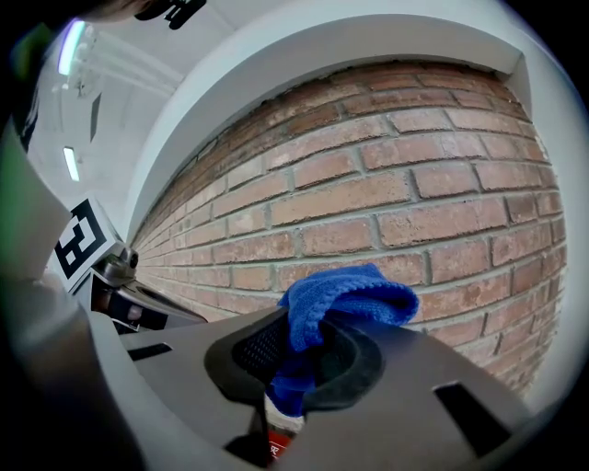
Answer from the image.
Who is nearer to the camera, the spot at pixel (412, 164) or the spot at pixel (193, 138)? The spot at pixel (412, 164)
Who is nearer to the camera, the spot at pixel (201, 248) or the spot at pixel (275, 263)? The spot at pixel (275, 263)
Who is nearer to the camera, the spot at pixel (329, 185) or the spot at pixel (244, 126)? The spot at pixel (329, 185)
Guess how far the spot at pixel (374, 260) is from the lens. 0.182 m
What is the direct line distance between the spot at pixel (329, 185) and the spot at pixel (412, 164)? 0.137 m
